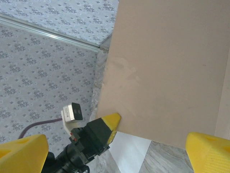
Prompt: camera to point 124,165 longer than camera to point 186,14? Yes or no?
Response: Yes

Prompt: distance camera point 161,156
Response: Approximately 13.6 inches

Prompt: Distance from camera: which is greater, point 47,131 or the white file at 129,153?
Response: Point 47,131

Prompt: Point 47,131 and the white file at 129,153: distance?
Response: Approximately 20.4 inches

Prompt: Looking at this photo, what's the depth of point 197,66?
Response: Approximately 9.4 inches

